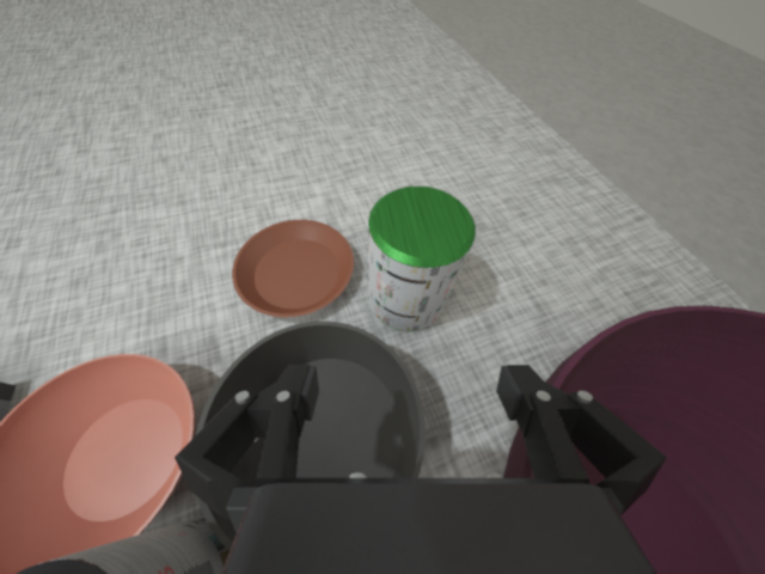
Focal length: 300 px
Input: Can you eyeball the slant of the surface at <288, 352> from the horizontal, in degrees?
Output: 84
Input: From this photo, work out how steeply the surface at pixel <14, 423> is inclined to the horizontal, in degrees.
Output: 71
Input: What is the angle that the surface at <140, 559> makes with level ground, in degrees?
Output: 90
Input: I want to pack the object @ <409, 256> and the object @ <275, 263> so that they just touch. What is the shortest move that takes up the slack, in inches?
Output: 0.7
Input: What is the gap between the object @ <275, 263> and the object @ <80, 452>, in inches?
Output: 2.8
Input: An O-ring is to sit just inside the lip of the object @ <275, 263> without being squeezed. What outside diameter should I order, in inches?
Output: 4.3
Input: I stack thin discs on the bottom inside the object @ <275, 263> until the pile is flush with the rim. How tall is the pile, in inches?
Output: 0.6
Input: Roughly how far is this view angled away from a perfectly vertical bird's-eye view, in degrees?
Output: 31
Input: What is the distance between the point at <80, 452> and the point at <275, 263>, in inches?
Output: 7.9
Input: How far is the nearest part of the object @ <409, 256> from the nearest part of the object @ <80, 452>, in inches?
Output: 5.9
